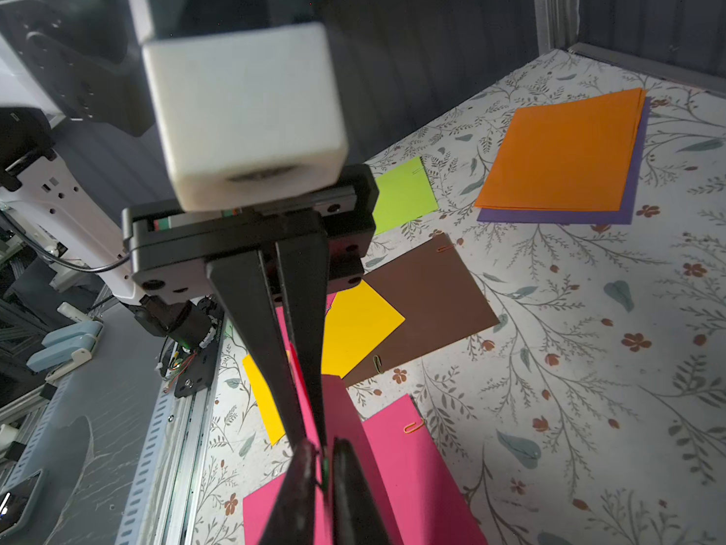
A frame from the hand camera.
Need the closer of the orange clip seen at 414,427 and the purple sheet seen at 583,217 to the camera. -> the orange clip
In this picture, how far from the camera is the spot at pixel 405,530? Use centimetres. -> around 27.4cm
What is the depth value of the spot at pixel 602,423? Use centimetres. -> around 27.0cm
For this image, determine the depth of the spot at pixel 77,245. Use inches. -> around 14.1in
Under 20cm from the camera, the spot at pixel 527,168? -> no
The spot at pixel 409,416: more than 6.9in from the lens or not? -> yes
